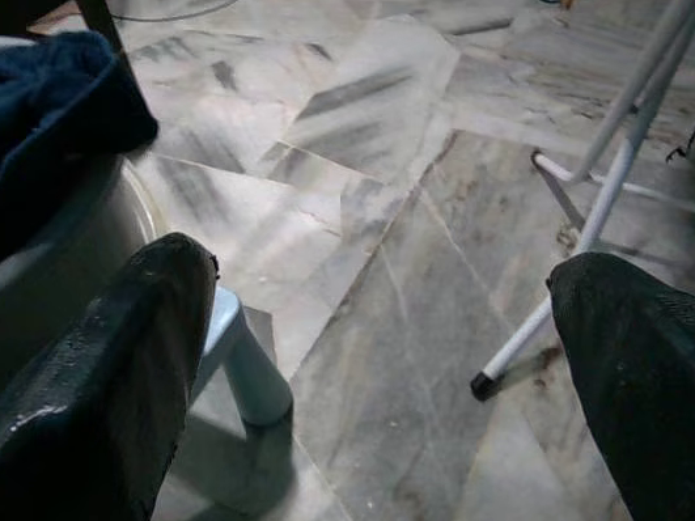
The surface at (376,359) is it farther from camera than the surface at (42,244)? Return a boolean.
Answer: True
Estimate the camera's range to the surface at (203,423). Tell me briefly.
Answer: Roughly 810 millimeters from the viewpoint.
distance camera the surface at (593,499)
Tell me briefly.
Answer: About 744 millimeters.
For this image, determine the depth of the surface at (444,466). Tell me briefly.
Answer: Close to 770 millimeters.
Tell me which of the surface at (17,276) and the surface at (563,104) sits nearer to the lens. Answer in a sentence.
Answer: The closer one is the surface at (17,276).
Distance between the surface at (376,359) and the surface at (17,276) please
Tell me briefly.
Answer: 661 millimeters or so.
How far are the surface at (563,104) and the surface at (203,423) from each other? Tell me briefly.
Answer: Straight line: 1079 millimeters.
